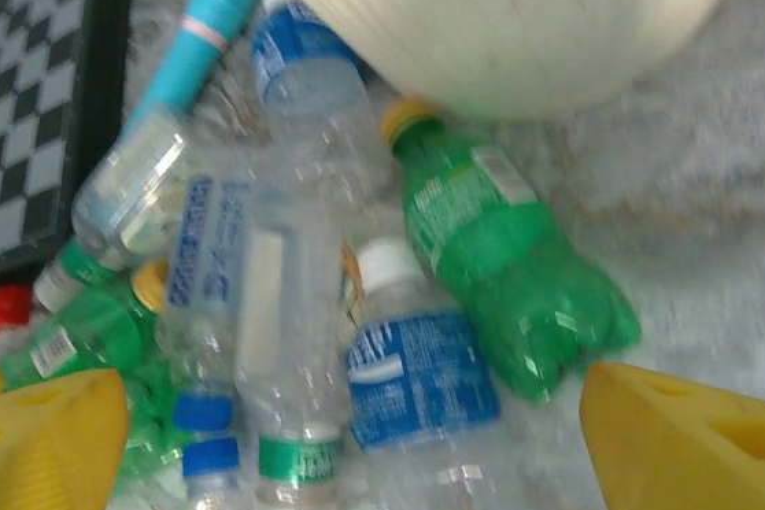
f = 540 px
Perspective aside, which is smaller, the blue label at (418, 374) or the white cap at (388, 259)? The white cap
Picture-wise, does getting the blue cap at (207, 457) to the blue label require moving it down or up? Up
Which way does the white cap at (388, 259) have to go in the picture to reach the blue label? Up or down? Down
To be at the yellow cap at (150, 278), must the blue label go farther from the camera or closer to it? Farther
